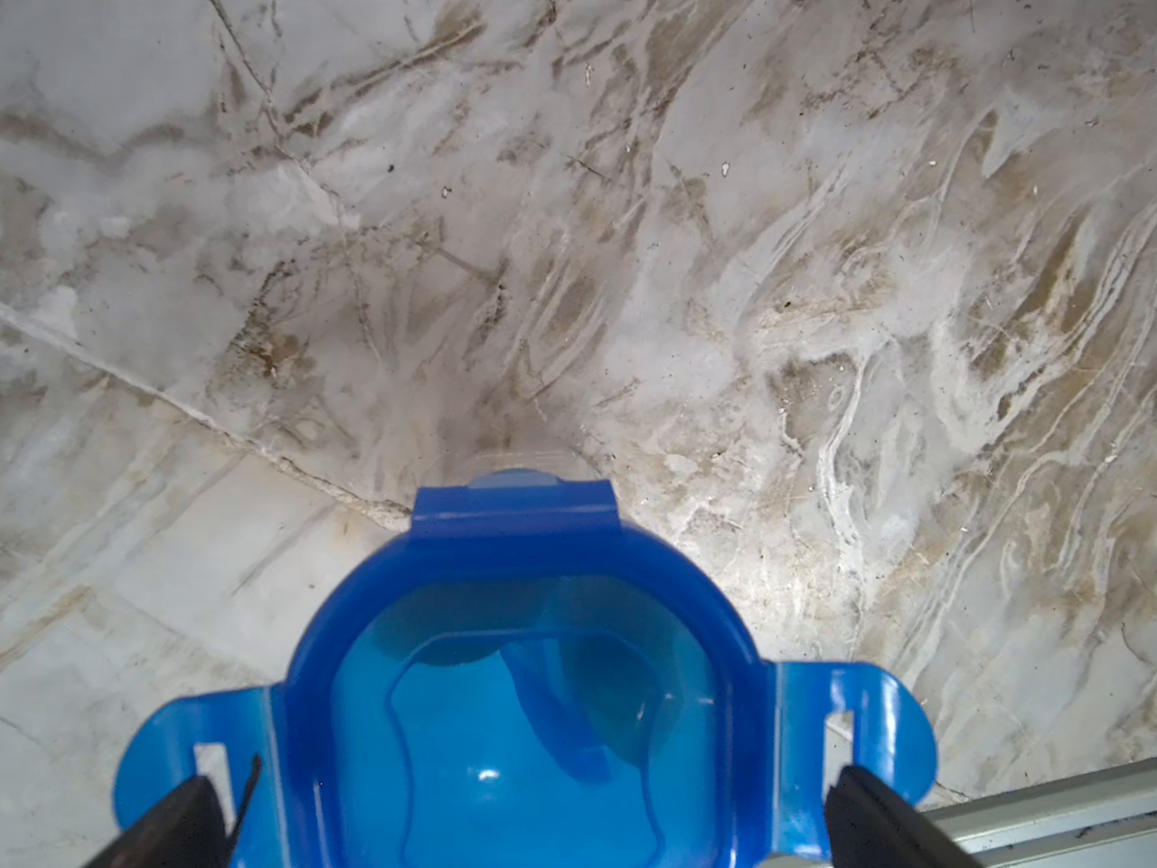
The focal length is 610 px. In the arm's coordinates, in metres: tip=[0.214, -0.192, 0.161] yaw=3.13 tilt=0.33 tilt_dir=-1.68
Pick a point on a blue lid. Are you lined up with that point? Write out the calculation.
Blue lid: at (537, 758)
Where the gripper would land: (530, 769)
Error right in the picture ≈ 0.001 m
Error up in the picture ≈ 0.002 m
Picture right, in the arm's axes = (cos(yaw), sin(yaw)) = (cos(3.13), sin(3.13)) = (-1.000, 0.012)
Picture up, in the arm's axes = (-sin(yaw), cos(yaw)) = (-0.012, -1.000)
Move = error right * picture right + error up * picture up = 0.001 * (-1.000, 0.012) + 0.002 * (-0.012, -1.000) = (-0.001, -0.002) m
Target = tip + move = (0.214, -0.192) + (-0.001, -0.002) = (0.213, -0.194) m
Length of the move = sqrt((-0.001)^2 + (-0.002)^2) = 0.002 m
Lined up (within 0.02 m)? 0.002 < 0.02, so yes
